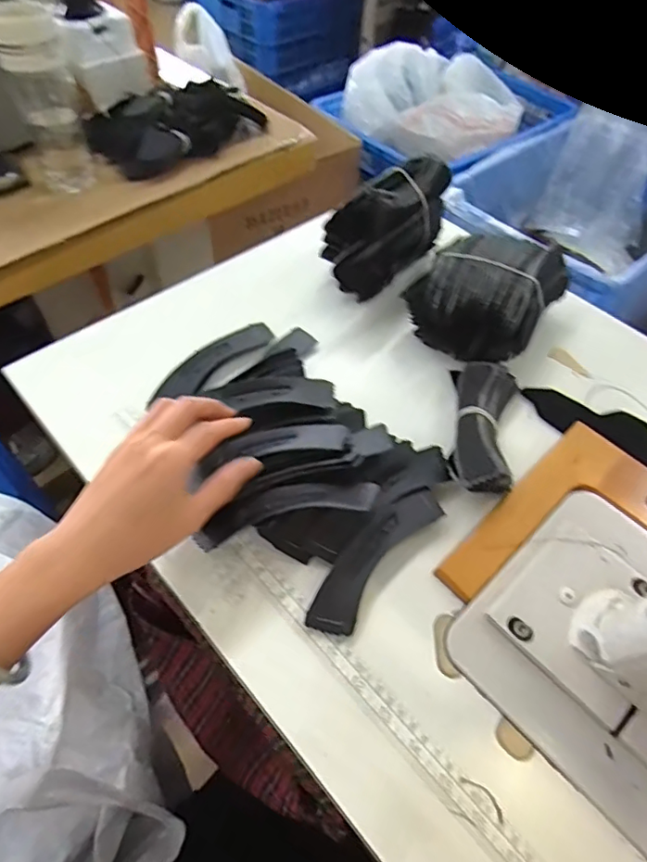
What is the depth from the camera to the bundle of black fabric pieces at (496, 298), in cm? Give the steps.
Edges: (404, 291), (565, 291)
Actual size across the line of sight ≈ 16.6 cm
Size in pixels = 565 − 404 = 161 px
Focal length ≈ 530 px
Depth = focal length × actual size ÷ size in pixels = 530 × 16.6 ÷ 161 = 54.6 cm
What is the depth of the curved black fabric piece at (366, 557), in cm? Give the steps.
Edges: (424, 490), (316, 630)
Actual size across the line of sight ≈ 13.5 cm
Size in pixels = √((424 − 316)² + (630 − 490)²) = 177 px
Depth = focal length × actual size ÷ size in pixels = 530 × 13.5 ÷ 177 = 40.4 cm
